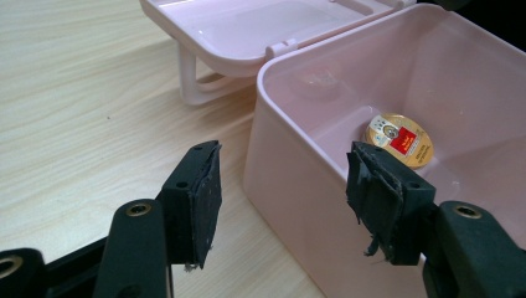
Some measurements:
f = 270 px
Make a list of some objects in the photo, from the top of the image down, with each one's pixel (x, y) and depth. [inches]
- pink plastic box: [428, 65], 10.4 in
- round gold container: [398, 134], 11.0 in

